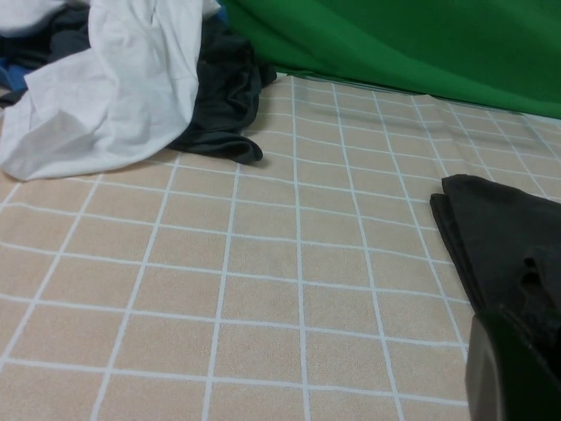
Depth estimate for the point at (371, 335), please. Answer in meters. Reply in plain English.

Measured from the camera, the point at (371, 335) is 0.303 meters away.

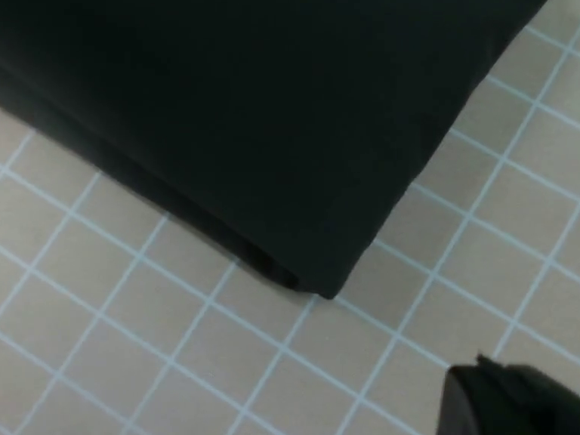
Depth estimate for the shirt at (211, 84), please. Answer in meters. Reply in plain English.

Measured from the camera, the shirt at (211, 84) is 0.393 meters away.

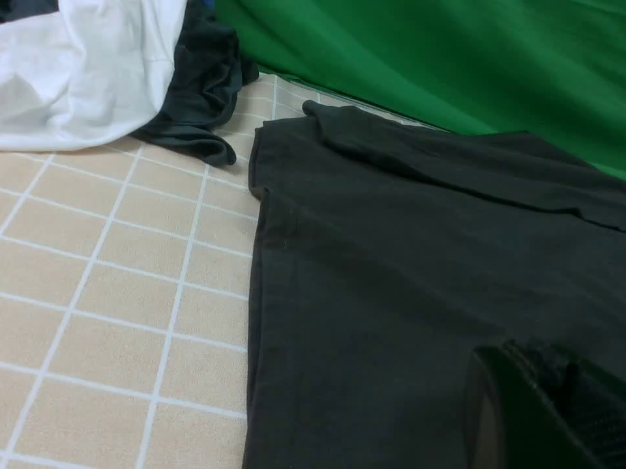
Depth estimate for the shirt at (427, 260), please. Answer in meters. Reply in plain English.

Measured from the camera, the shirt at (427, 260) is 0.424 meters away.

